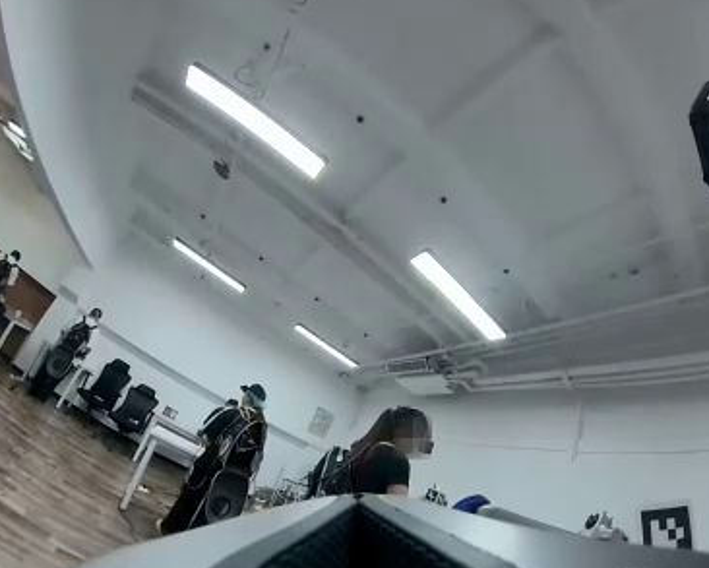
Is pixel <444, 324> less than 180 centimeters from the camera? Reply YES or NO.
NO

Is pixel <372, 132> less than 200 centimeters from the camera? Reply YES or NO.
NO

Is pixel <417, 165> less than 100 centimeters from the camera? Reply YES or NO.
NO

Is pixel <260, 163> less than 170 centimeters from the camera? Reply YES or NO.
NO

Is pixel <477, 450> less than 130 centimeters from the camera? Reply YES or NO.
NO

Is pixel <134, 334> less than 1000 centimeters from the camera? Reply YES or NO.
YES

